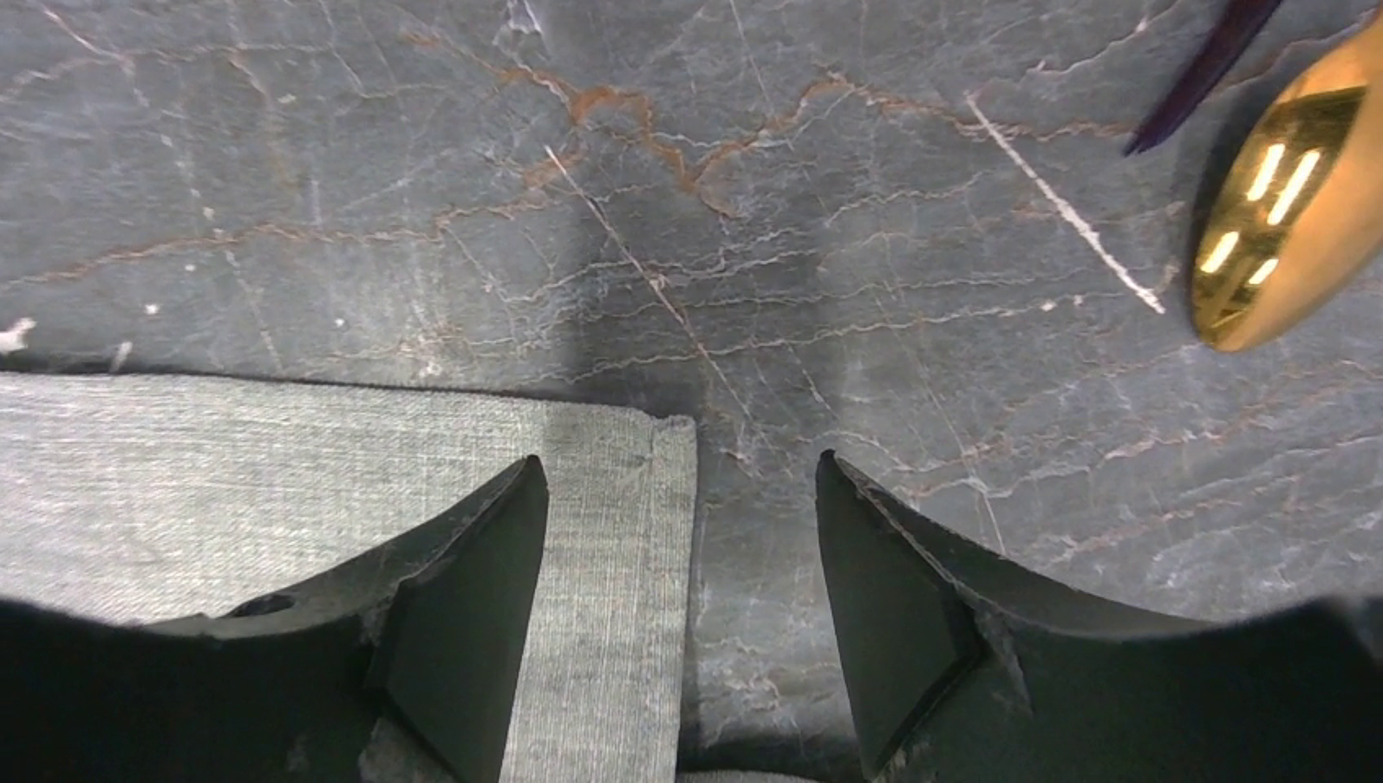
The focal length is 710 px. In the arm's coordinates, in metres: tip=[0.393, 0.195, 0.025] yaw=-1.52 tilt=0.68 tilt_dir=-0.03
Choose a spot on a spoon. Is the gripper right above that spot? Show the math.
Spoon: pixel (1294, 229)
Spot straight below the gripper: (676, 453)
Error right in the image ≈ 0.128 m
Error up in the image ≈ 0.051 m
Image right, in the arm's axes = (cos(yaw), sin(yaw)) = (cos(-1.52), sin(-1.52)) = (0.051, -0.999)
Image up, in the arm's axes = (-sin(yaw), cos(yaw)) = (0.999, 0.051)
Move = error right × image right + error up × image up = 0.128 × (0.051, -0.999) + 0.051 × (0.999, 0.051) = (0.057, -0.125) m
Goal = tip + move = (0.393, 0.195) + (0.057, -0.125) = (0.450, 0.070) m
Length of the move = √(0.057² + (-0.125)²) = 0.137 m
Lined up (within 0.02 m)? 0.137 ≥ 0.02, so no
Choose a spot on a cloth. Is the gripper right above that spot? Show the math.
Cloth: pixel (199, 488)
Spot straight below the gripper: (676, 453)
Error right in the image ≈ -0.108 m
Error up in the image ≈ -0.007 m
Image right, in the arm's axes = (cos(yaw), sin(yaw)) = (cos(-1.52), sin(-1.52)) = (0.051, -0.999)
Image up, in the arm's axes = (-sin(yaw), cos(yaw)) = (0.999, 0.051)
Move = error right × image right + error up × image up = -0.108 × (0.051, -0.999) + (-0.007) × (0.999, 0.051) = (-0.013, 0.108) m
Goal = tip + move = (0.393, 0.195) + (-0.013, 0.108) = (0.380, 0.303) m
Length of the move = √((-0.013)² + 0.108²) = 0.109 m
Lined up (within 0.02 m)? 0.109 ≥ 0.02, so no
